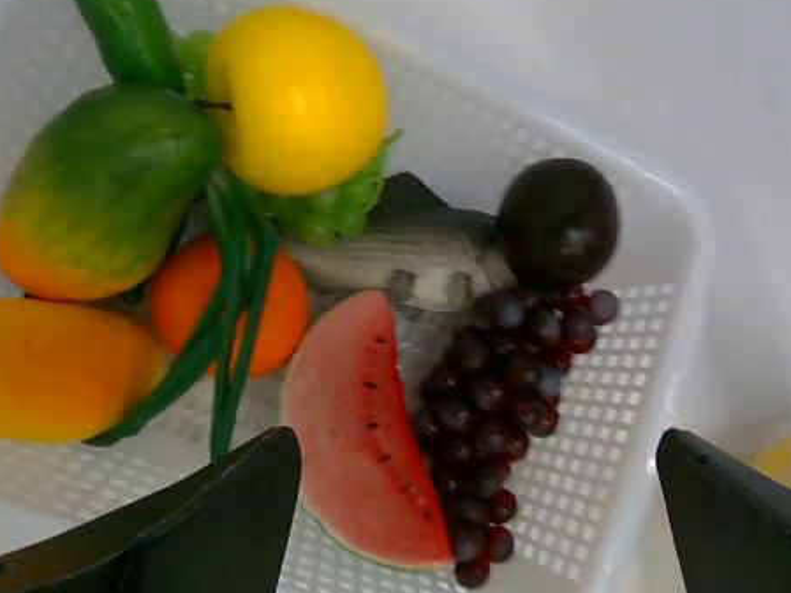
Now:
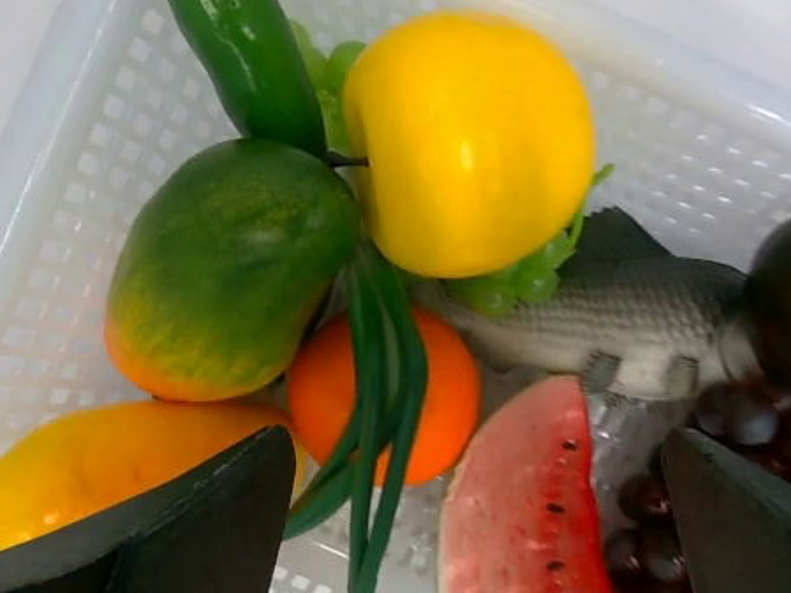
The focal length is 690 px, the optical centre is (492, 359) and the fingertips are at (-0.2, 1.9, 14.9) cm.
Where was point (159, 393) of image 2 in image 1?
[37, 290]
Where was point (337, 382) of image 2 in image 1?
[196, 284]
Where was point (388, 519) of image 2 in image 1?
[241, 384]
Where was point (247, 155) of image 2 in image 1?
[134, 90]
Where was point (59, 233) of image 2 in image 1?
out of view
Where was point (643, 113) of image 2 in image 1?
[420, 92]
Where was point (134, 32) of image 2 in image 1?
[30, 2]
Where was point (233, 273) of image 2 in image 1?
[125, 173]
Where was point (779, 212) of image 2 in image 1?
[515, 167]
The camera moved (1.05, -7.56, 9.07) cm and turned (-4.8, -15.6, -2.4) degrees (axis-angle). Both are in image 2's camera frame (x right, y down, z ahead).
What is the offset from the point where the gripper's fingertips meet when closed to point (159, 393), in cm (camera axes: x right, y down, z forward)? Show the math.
Match in image 1: (37, 290)
Lens distortion: small
With the camera's turn undone = (37, 290) rotated by (4.8, 15.6, 2.4) degrees = (271, 230)
Parallax in y = 230 - 393 = -163 px
Pixels from centre = 230 - 359 = -129 px
Depth = (focal length * move down - pixels from centre * move ahead) / parallax = (690 * (-7.56) - (-129) * 9.07) / (-163) = (-5216.4 - (-1170.03)) / (-163) = -4046.37 / (-163) = 24.8 cm
Right of the camera = (x - centre x) * depth / focal length = (159 - 492) * 24.8 / 690 = -12.0 cm
Down from the camera = (y - centre y) * depth / focal length = (393 - 359) * 24.8 / 690 = 1.2 cm
Offset = (right, down, depth) - fingertips = (-12.0, 1.2, 24.8) - (-0.2, 1.9, 14.9) = (-11.8, -0.7, 9.9) cm
Would the fingertips close on that exact spot? no
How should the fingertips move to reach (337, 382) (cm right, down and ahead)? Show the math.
Match in image 1: (196, 284)
Lens distortion: small
With the camera's turn undone = (196, 284) rotated by (4.8, 15.6, 2.4) degrees = (402, 224)
Parallax in y = 224 - 382 = -158 px
Pixels from centre = 224 - 359 = -135 px
Depth = (focal length * move down - pixels from centre * move ahead) / parallax = (690 * (-7.56) - (-135) * 9.07) / (-158) = (-5216.4 - (-1224.45)) / (-158) = -3991.95 / (-158) = 25.3 cm
Right of the camera = (x - centre x) * depth / focal length = (337 - 492) * 25.3 / 690 = -5.7 cm
Down from the camera = (y - centre y) * depth / focal length = (382 - 359) * 25.3 / 690 = 0.8 cm
Offset = (right, down, depth) - fingertips = (-5.7, 0.8, 25.3) - (-0.2, 1.9, 14.9) = (-5.5, -1.1, 10.4) cm
Would the fingertips close on that exact spot? no
